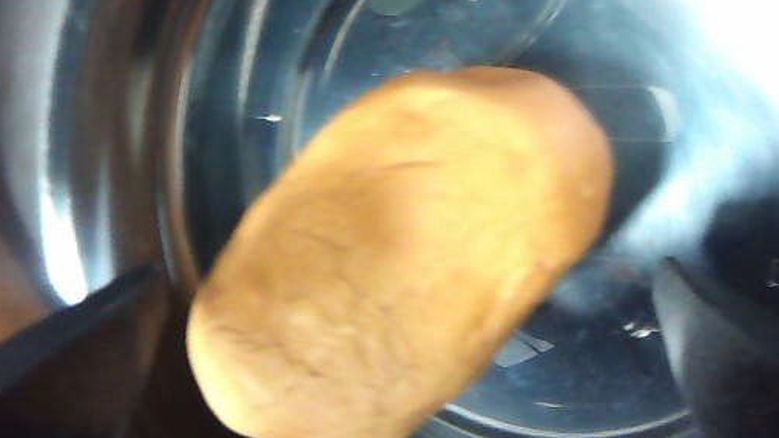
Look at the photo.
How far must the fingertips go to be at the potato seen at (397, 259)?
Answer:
Estimated at 1.7 cm.
